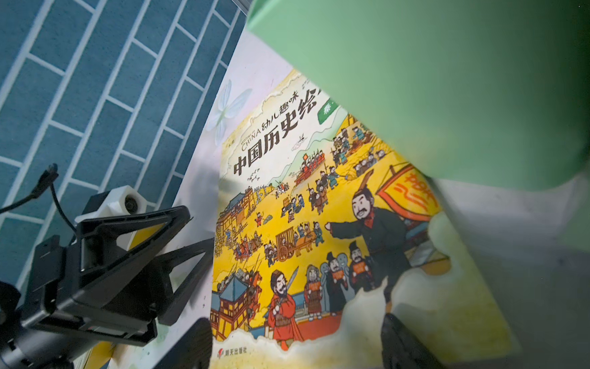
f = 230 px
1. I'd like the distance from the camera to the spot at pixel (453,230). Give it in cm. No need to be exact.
9 cm
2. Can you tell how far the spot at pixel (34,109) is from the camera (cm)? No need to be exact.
30 cm
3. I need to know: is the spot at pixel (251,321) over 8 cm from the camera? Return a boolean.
true
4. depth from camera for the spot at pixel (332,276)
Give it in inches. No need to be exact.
5 in
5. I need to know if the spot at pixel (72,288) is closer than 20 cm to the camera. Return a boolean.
true
